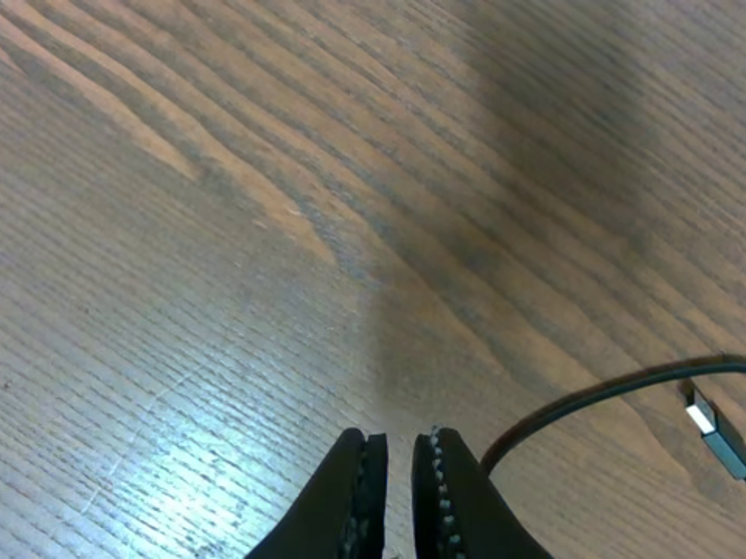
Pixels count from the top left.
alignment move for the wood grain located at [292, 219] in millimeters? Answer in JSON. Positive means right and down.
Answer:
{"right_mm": -40, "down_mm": -10}
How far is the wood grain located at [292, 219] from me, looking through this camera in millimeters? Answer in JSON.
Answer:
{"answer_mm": 187}
